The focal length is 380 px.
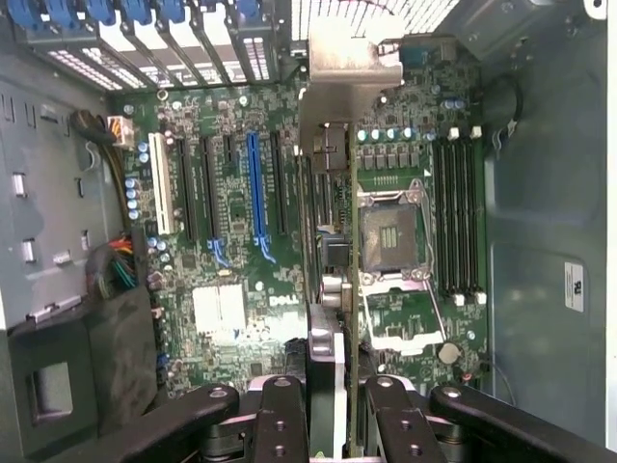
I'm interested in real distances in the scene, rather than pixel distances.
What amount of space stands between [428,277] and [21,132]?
318 millimetres

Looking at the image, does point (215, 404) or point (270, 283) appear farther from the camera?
point (270, 283)

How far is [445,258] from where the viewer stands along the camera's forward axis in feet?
1.133

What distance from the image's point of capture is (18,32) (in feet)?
0.714

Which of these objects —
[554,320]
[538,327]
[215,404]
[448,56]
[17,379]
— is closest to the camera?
[215,404]

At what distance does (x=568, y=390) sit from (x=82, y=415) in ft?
0.994

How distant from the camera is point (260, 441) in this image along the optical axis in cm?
7.6

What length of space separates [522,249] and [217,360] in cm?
27.6

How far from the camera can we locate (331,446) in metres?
0.116

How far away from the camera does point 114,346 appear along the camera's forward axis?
0.254 metres

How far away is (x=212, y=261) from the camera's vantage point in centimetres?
33.9

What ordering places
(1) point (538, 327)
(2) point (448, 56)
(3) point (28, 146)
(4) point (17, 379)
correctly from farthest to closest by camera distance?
(2) point (448, 56) > (1) point (538, 327) > (3) point (28, 146) > (4) point (17, 379)

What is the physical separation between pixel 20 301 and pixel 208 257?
5.90 inches

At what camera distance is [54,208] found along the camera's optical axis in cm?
24.3

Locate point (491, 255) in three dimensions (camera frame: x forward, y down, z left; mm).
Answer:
(341, 17, -166)

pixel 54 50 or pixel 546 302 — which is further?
pixel 546 302

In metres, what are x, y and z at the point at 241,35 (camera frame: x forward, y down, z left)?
(0.227, -0.121, 0.040)

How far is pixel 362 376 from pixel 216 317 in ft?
0.798

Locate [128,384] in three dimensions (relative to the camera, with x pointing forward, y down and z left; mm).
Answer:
(270, 106, 128)

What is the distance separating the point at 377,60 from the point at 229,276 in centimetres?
26.9

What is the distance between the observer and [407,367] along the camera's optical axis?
354 millimetres

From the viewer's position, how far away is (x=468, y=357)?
1.169ft

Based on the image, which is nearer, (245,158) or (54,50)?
(54,50)
